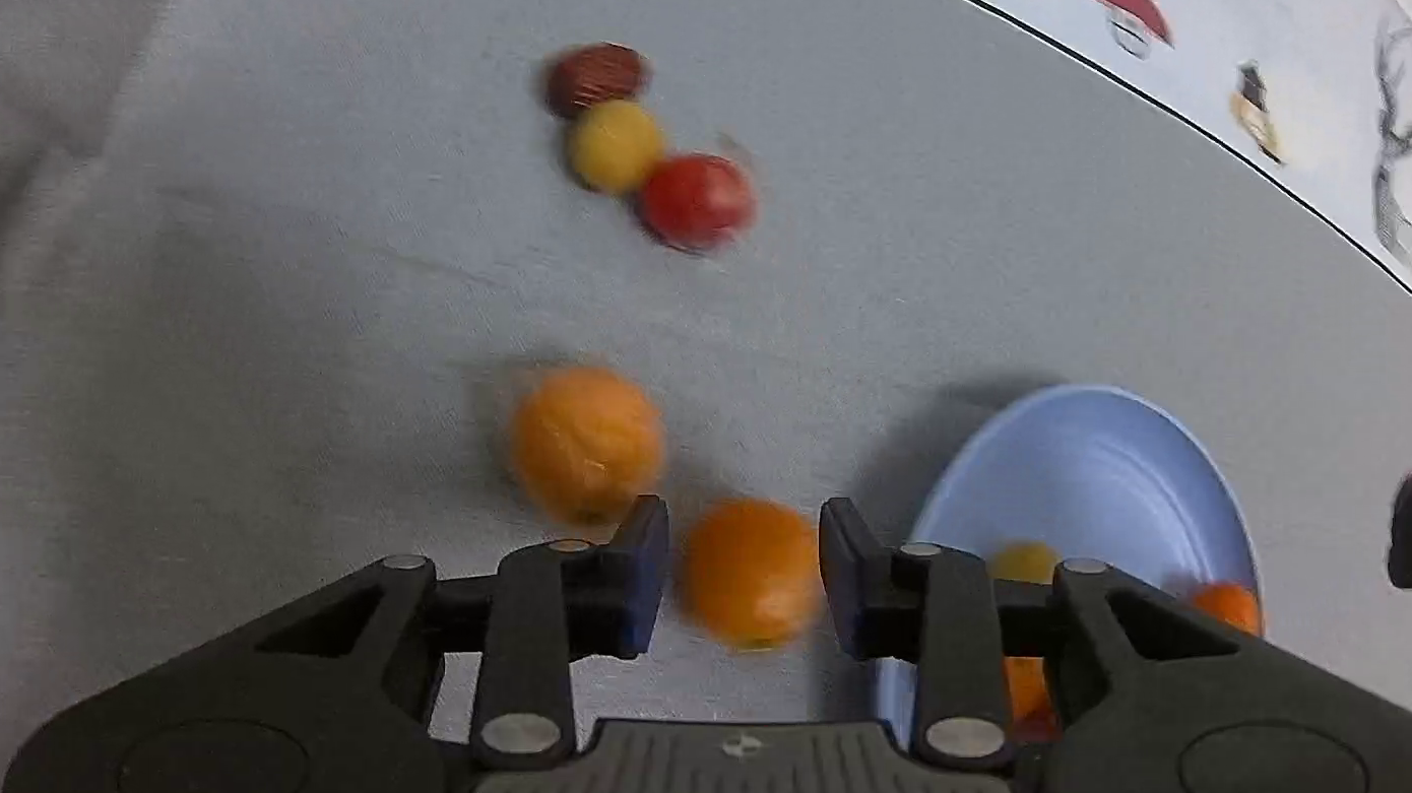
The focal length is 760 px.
### If a waterline drawn on the image rose steadily from its bottom edge, which of the dark red date or the orange at [753, 573] would it reach first?
the orange

### With columns numbered from the left edge, is the column shift that would bring the grey cloth at [974, 222] to the centre negative or positive?
negative

### Assuming grippers parked at each side edge of the image and the closer one picks things up, will the left gripper pick up the pale blue plate at [1086, 466]?
no

